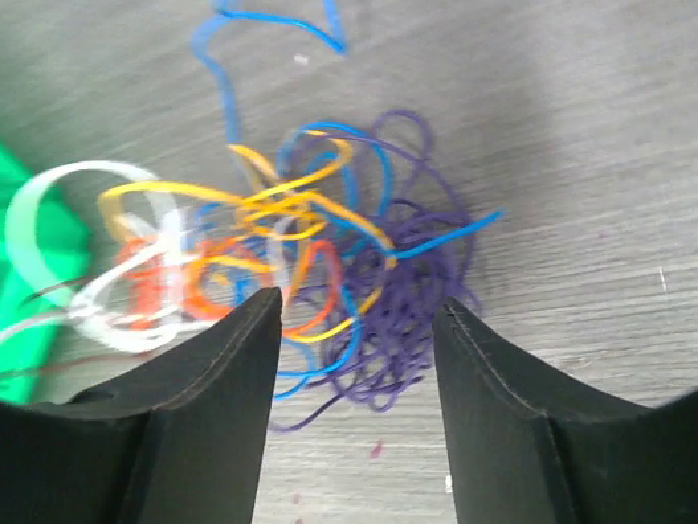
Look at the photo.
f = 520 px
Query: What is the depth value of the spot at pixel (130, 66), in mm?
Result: 251 millimeters.
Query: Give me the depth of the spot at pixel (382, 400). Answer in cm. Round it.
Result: 23 centimeters.
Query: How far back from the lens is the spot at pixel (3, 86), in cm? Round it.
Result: 29 centimeters.
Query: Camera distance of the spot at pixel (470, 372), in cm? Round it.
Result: 10 centimeters.
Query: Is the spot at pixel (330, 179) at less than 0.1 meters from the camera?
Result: Nope.
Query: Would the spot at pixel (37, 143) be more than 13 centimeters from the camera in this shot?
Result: Yep.
